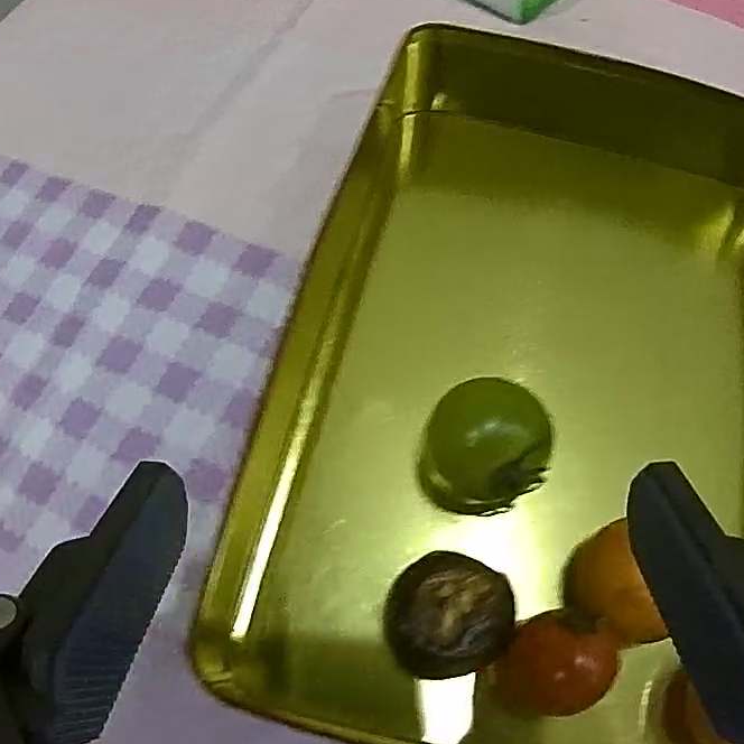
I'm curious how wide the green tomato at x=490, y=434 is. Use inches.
Roughly 1.4 inches.

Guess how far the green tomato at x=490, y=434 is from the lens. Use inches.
I'd say 7.4 inches.

